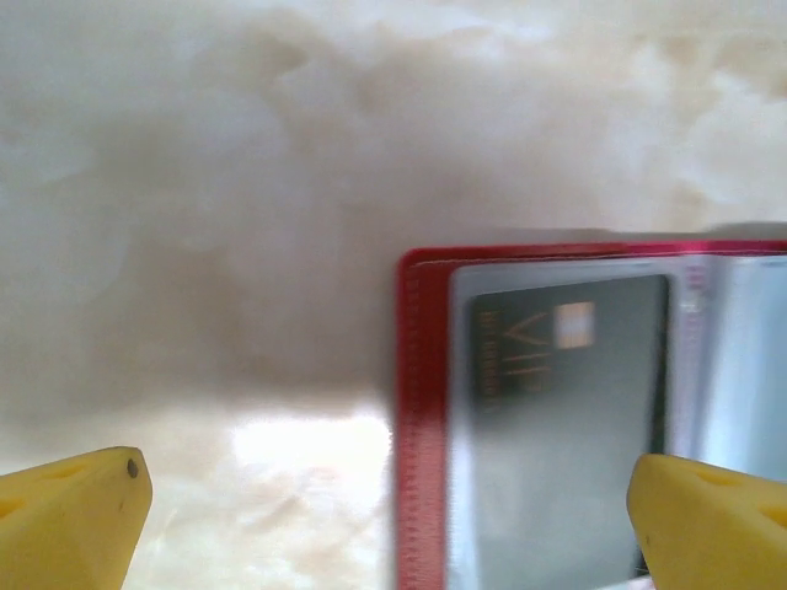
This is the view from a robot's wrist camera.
Relative to my fingers, the black credit card seen at column 567, row 357 is on my right.
Straight-line range from the fingertips to the card holder seen at column 708, row 275: 101 millimetres.
Only counting the approach direction, the black credit card seen at column 567, row 357 is forward of the fingertip plane by 34 millimetres.
